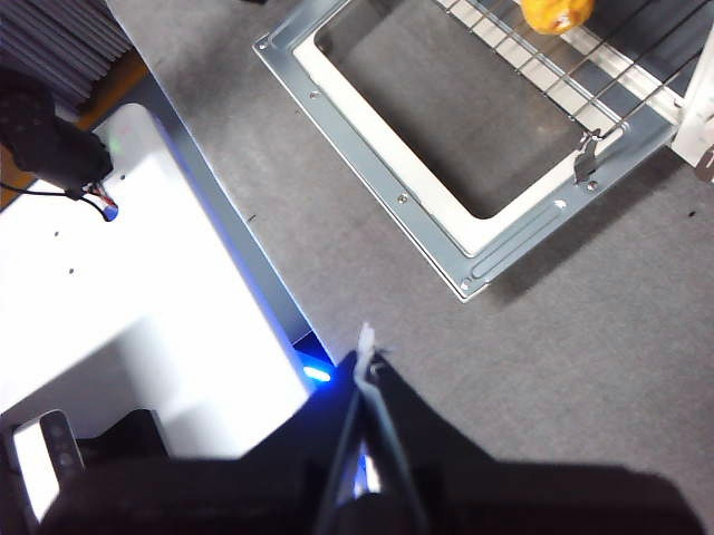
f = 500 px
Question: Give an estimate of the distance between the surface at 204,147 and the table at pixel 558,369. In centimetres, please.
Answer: 36.3 cm.

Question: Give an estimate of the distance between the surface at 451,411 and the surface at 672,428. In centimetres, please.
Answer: 13.2 cm.

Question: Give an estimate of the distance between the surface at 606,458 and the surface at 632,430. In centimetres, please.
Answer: 2.3 cm.

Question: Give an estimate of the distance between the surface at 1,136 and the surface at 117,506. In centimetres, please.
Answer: 46.0 cm.

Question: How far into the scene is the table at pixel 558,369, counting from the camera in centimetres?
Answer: 33.0 cm.

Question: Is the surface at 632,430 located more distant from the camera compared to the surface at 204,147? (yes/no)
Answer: No.

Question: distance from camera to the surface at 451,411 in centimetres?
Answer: 34.7 cm.

